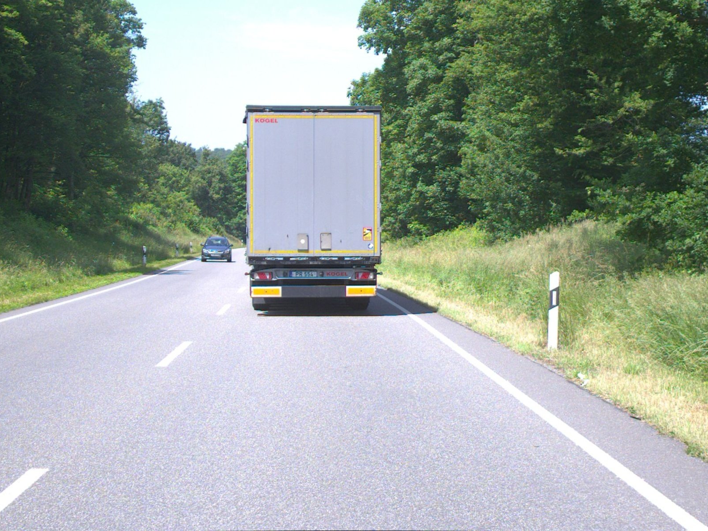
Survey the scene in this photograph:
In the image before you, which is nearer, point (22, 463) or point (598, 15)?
point (22, 463)

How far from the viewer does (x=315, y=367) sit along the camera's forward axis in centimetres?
1776

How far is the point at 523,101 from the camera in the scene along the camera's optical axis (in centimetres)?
5360

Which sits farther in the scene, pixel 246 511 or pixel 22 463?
pixel 22 463

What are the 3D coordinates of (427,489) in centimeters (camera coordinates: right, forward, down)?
(45, 928, 136)

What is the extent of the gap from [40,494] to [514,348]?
482 inches

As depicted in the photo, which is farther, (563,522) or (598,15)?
(598,15)

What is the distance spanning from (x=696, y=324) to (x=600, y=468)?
25.5 feet

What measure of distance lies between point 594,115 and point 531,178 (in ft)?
13.4

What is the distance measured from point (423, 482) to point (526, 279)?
24251mm

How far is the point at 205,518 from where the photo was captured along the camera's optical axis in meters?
8.25

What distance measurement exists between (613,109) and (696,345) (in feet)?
107

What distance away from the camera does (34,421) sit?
41.0 feet

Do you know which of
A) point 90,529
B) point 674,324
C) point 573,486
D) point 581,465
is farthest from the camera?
point 674,324

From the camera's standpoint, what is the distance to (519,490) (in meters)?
9.20

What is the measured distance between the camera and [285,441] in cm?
1131

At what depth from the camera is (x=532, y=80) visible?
51750 millimetres

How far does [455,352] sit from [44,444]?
9431mm

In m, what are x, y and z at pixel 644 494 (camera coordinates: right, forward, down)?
(1.72, 9.03, 1.35)

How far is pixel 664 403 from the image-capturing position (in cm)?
1312

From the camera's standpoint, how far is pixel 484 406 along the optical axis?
13.7m

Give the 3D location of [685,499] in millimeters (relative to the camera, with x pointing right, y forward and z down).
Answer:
(1937, 8881, 1356)

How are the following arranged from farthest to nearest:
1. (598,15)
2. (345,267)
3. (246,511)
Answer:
(345,267) → (598,15) → (246,511)
